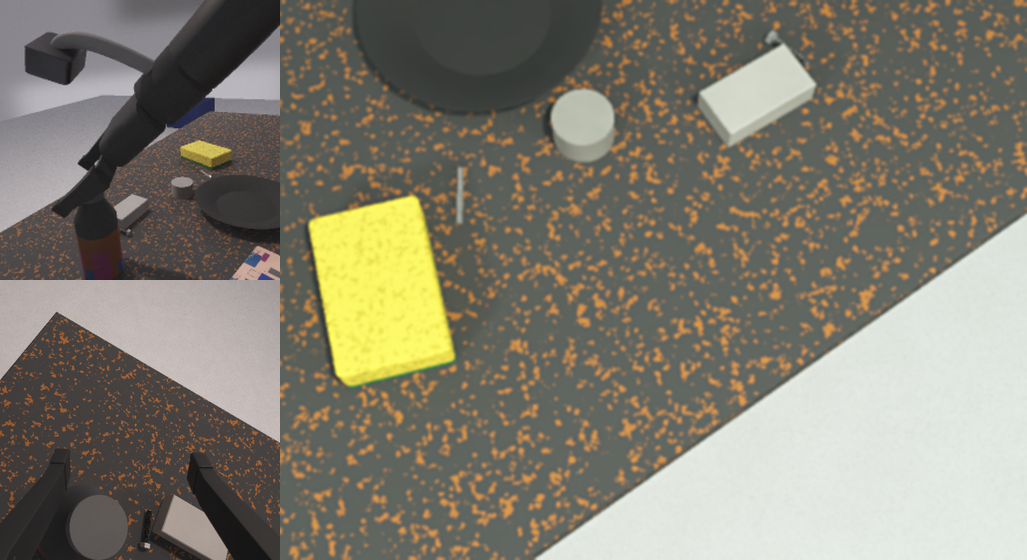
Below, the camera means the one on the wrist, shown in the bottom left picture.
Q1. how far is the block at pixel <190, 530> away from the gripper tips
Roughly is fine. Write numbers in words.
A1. fifteen centimetres

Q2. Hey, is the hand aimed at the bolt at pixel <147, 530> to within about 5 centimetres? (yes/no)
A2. no

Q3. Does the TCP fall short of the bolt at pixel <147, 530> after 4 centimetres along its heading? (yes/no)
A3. yes

